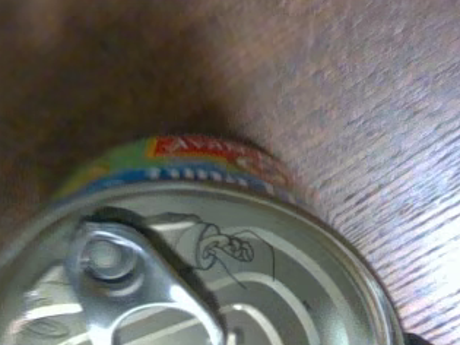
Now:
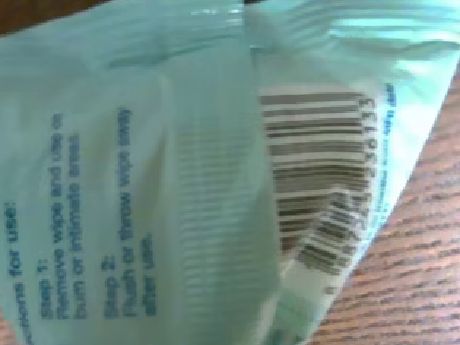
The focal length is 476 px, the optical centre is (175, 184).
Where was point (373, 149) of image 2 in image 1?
out of view
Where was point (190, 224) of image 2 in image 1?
out of view
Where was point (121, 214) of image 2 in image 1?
out of view
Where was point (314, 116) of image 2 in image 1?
out of view
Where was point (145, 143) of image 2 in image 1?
out of view
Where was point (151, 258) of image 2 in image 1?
out of view
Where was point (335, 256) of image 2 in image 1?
out of view
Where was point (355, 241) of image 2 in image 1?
out of view
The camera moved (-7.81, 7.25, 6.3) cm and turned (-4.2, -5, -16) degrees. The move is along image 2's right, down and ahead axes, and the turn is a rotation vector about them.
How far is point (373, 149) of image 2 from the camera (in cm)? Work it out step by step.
In image 1: out of view, so can't triangulate
Estimated depth ≈ 7.6 cm
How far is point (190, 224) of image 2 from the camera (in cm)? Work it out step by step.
In image 1: out of view, so can't triangulate
Estimated depth ≈ 6.8 cm
